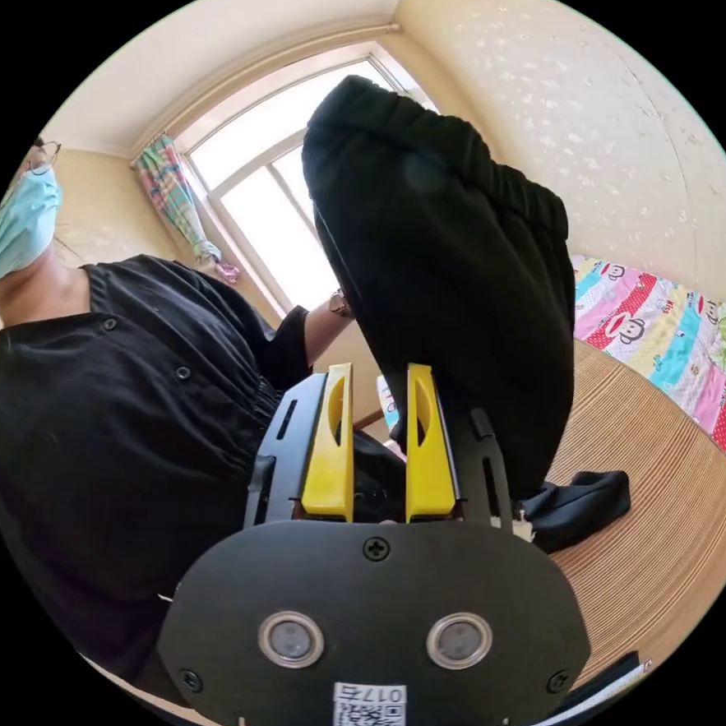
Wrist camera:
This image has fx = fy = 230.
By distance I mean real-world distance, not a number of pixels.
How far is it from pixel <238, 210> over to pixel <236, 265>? 491 mm
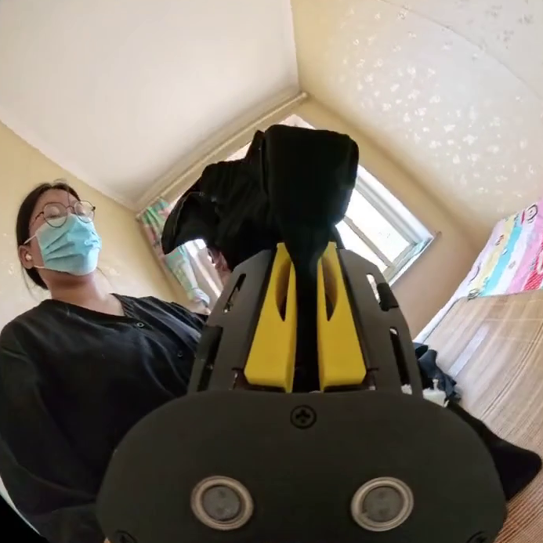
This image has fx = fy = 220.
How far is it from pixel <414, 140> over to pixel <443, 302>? 1424 mm
